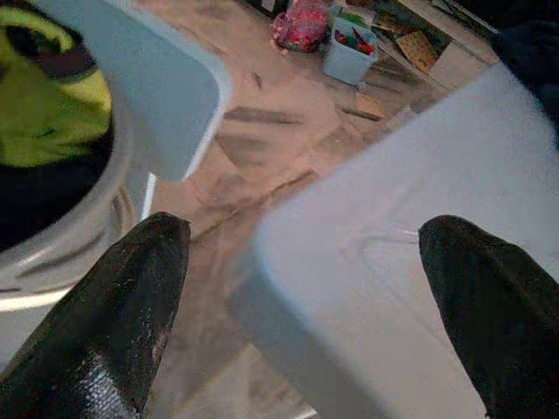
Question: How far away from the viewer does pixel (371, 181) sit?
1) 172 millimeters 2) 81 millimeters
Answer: 1

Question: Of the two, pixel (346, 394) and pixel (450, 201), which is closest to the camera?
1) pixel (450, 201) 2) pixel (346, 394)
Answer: 2

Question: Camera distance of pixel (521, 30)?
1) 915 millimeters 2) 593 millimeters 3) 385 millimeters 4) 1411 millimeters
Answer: 3

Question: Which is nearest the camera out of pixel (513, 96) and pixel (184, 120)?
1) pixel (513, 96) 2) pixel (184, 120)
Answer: 1

